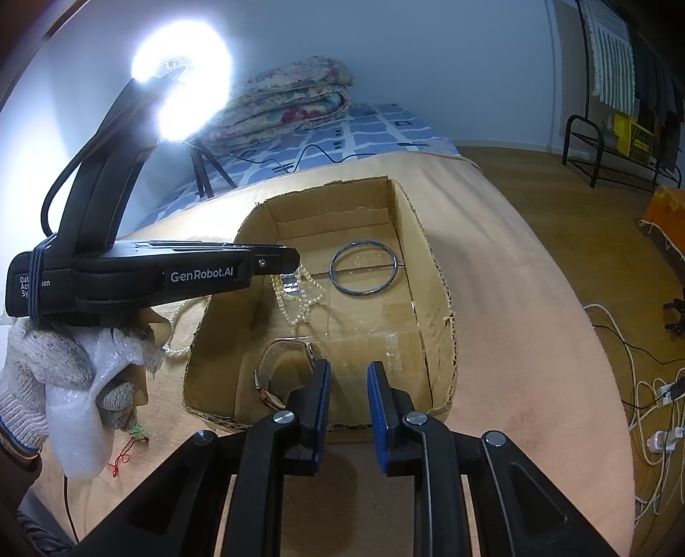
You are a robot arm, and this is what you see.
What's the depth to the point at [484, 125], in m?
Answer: Around 1.239m
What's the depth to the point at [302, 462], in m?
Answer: Around 0.064m
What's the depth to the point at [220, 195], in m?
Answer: Around 0.535m
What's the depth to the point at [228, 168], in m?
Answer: Around 0.769m
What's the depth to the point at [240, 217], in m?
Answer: Around 0.429m
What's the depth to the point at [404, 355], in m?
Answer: Around 0.196m
